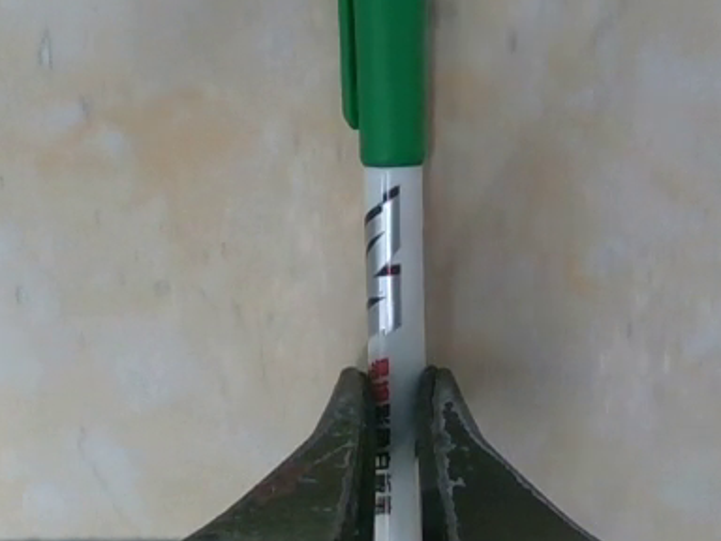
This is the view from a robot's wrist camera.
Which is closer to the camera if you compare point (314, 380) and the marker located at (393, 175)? marker located at (393, 175)
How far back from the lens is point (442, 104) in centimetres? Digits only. 14.0
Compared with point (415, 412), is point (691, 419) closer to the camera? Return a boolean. false
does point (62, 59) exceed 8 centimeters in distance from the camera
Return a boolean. true
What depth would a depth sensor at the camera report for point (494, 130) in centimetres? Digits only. 13.9
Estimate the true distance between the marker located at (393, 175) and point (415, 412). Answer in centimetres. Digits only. 4.0
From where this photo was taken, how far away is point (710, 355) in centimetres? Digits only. 14.1
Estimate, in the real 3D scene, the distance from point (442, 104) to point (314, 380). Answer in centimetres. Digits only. 5.7
